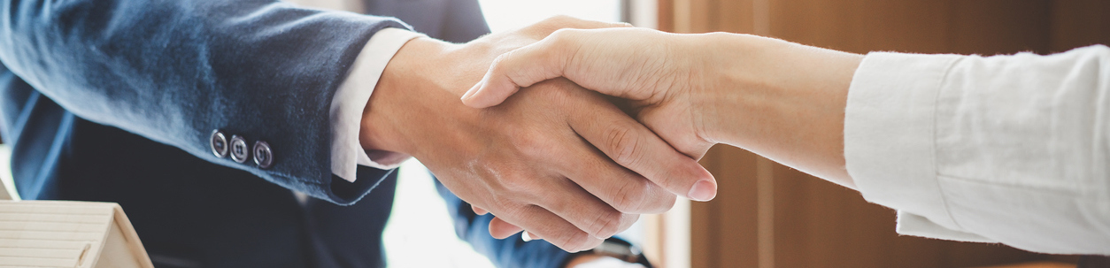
length (the white dress shirt cuff at <899, 141>): 4.1 in
the white dress shirt cuff at <899, 141> observed depth: 14.2 in
